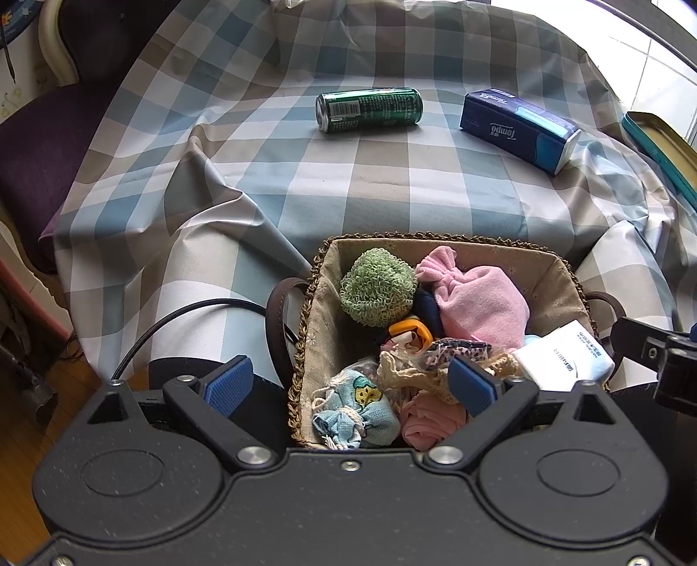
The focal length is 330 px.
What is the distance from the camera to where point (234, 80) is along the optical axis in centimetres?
52.7

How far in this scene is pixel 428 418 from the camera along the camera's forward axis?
0.20 metres

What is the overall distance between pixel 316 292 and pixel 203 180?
180 millimetres

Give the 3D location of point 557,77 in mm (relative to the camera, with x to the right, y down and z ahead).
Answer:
(462, -468, 512)

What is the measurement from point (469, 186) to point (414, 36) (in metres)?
0.45

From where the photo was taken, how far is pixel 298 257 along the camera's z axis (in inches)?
11.57

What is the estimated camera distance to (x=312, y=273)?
0.834 ft

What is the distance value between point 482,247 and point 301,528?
10.65 inches

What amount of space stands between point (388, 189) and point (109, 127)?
48.4 centimetres

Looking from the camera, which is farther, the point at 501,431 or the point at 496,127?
the point at 496,127

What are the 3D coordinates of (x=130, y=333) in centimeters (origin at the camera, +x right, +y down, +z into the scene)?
(-22.2, 4.9, 27.0)

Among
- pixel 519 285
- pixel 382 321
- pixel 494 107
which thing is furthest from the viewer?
pixel 494 107

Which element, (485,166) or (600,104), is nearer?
(485,166)

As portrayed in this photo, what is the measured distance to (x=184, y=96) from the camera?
0.47 metres

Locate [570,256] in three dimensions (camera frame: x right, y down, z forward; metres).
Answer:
(0.239, -0.031, 0.299)

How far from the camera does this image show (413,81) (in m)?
0.57

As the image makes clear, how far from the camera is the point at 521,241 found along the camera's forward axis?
11.59 inches

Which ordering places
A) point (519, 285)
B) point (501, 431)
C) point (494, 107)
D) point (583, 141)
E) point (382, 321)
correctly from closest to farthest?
point (501, 431), point (382, 321), point (519, 285), point (494, 107), point (583, 141)

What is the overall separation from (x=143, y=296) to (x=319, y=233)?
0.18 meters

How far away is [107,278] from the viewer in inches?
12.66

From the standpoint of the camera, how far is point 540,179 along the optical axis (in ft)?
1.14

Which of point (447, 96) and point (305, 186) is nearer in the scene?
point (305, 186)

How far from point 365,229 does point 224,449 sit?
26.3 cm
